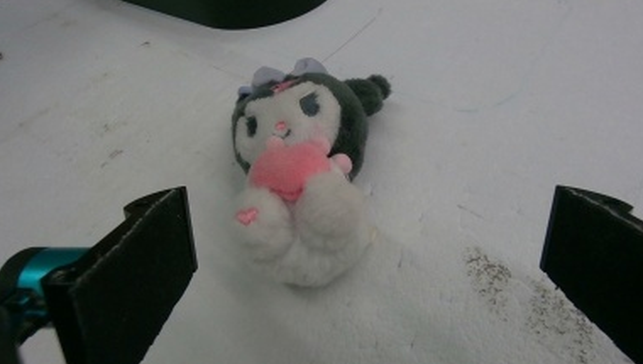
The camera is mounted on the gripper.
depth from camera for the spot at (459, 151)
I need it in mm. 197
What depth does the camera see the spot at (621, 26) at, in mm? 251
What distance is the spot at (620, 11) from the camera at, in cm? 26.4
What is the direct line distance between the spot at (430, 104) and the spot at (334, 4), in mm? 165
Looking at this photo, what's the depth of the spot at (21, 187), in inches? 8.9
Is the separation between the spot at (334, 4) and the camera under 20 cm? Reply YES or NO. NO
